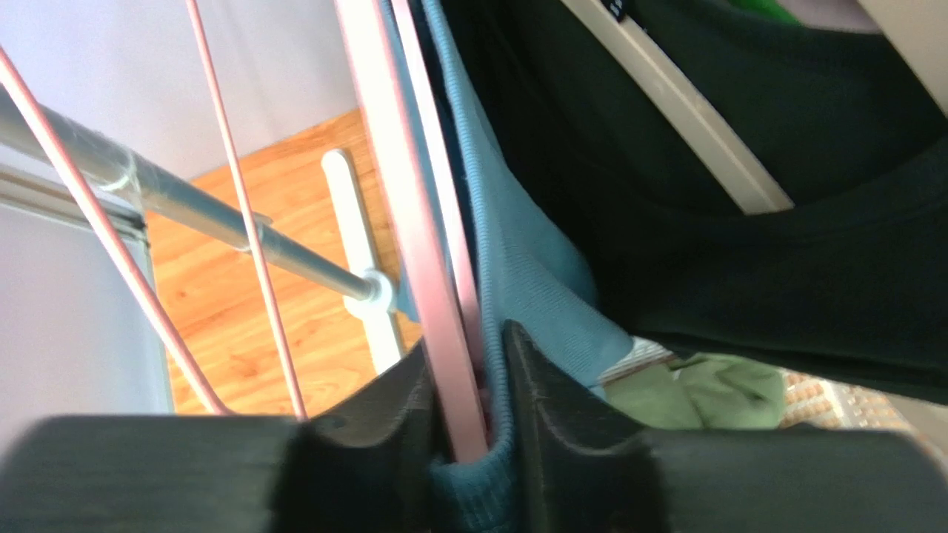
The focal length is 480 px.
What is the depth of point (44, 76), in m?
0.441
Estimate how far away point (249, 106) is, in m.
0.559
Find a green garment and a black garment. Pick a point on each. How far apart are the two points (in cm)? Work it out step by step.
Green garment: pixel (715, 391), depth ≈ 39.6 cm
Black garment: pixel (804, 289), depth ≈ 16.9 cm
Difference in the image plane ≈ 12.2 cm
Depth difference = 39.6 − 16.9 = 22.7 cm
Total distance = √(difference in the image plane² + depth difference²) = √(12.2² + 22.7²) = 25.8 cm
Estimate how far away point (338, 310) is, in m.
0.568
